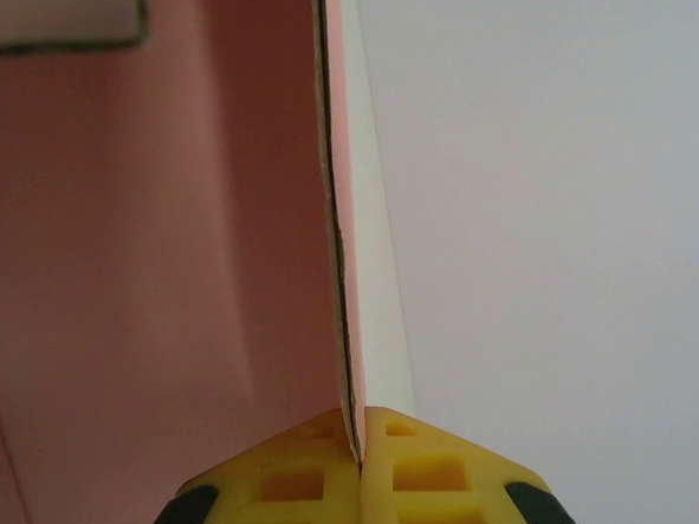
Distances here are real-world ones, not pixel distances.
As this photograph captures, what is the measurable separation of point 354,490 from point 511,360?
0.455m

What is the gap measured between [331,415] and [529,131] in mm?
383

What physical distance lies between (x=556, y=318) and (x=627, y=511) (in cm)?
24.0

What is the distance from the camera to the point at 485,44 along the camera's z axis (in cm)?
39.1

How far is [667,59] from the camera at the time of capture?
0.364m

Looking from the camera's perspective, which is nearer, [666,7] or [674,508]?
[666,7]

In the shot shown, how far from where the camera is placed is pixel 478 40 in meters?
0.392

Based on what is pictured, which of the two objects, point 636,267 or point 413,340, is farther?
point 413,340

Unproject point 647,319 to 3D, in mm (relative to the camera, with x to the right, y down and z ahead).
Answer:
(282, 55, 432)

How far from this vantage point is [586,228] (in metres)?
0.416

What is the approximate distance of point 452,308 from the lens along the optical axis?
48.4cm

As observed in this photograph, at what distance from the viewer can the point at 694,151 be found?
1.259ft

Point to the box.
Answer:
(149,269)

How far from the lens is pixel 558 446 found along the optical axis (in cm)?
49.4

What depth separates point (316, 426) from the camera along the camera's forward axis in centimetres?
8.3

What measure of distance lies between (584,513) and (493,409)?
15.8 centimetres

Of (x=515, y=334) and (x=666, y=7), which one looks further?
(x=515, y=334)

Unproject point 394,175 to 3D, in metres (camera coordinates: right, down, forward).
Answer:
(0.045, -0.086, 0.457)
